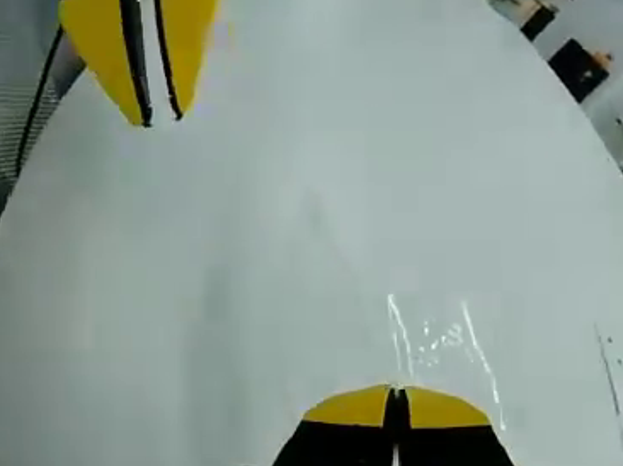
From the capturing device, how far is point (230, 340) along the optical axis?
0.20 meters

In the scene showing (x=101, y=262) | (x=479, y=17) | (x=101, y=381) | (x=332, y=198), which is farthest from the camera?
(x=479, y=17)

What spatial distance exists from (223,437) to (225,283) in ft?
0.29

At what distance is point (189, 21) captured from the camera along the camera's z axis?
0.311ft

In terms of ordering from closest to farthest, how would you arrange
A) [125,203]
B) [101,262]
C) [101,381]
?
[101,381]
[101,262]
[125,203]

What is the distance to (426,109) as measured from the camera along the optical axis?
421 millimetres

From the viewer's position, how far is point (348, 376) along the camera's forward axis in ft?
0.69

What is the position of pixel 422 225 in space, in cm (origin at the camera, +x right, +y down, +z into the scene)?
(9.7, -0.6, 30.6)

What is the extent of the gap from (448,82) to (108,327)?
1.779ft

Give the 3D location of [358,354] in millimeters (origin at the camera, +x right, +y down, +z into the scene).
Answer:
(27, 78, 220)

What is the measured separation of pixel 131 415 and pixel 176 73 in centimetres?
15.8

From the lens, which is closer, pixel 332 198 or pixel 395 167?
pixel 332 198

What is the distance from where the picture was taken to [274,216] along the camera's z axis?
9.89 inches

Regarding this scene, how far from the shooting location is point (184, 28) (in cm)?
9.6

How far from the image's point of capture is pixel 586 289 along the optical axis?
37.3 centimetres

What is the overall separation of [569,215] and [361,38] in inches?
16.56

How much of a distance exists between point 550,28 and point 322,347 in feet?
10.46

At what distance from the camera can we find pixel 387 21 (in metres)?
0.54

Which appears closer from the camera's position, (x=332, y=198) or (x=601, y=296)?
(x=332, y=198)

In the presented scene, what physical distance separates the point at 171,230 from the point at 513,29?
159.2 cm

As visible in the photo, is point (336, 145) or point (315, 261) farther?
point (336, 145)

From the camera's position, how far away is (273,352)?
20.2 centimetres

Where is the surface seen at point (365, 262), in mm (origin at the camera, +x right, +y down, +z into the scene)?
(39, 22, 261)
